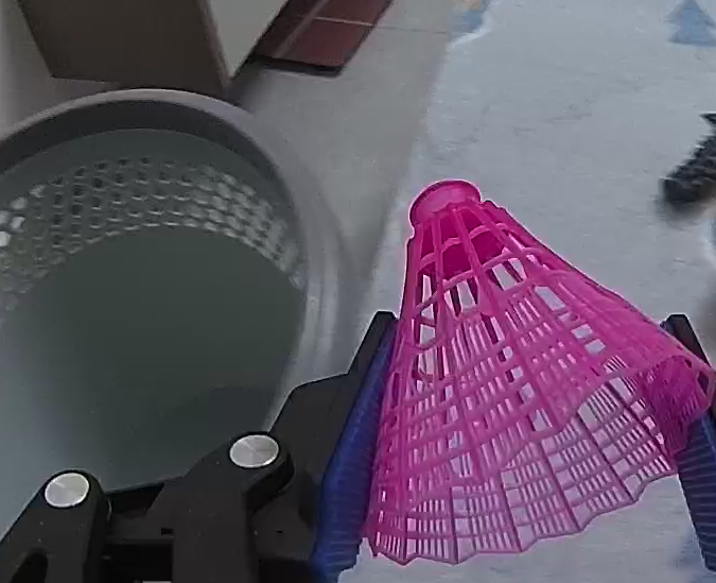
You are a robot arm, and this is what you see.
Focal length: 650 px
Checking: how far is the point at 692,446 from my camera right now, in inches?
The point at 692,446 lies at roughly 3.3 inches from the camera.

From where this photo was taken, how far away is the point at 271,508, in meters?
The estimated depth of the point at 271,508 from the camera is 0.078 meters.

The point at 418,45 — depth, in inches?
Along the camera's viewing axis, the point at 418,45 is 40.8 inches out.

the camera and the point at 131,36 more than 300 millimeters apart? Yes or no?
Yes.

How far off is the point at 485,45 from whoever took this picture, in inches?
In this image, the depth of the point at 485,45 is roughly 13.0 inches.

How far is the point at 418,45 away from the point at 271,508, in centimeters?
In the real scene, the point at 418,45 and the point at 271,508 are separated by 105.9 centimeters, point to point.

